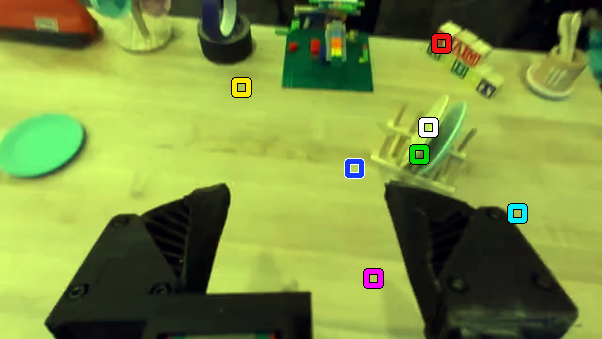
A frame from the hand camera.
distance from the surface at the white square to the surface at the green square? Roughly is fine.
Straight-line distance, the surface at the white square to the surface at the green square: 40 mm.
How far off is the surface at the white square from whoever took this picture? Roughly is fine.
The surface at the white square appears at a camera distance of 440 mm.
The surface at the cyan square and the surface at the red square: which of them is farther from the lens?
Of the surface at the cyan square and the surface at the red square, the more distant from the viewpoint is the surface at the red square.
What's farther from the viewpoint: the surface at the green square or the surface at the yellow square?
Between the surface at the green square and the surface at the yellow square, the one lying at greater depth is the surface at the yellow square.
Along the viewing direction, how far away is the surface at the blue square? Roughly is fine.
The camera is separated from the surface at the blue square by 515 mm.
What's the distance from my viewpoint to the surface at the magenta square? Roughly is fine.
The surface at the magenta square sits 429 mm from the camera.
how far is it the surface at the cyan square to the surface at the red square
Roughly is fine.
A string stretched from the surface at the cyan square to the surface at the red square would measure 326 mm.
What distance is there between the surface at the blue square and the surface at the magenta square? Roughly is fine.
A string stretched from the surface at the blue square to the surface at the magenta square would measure 162 mm.
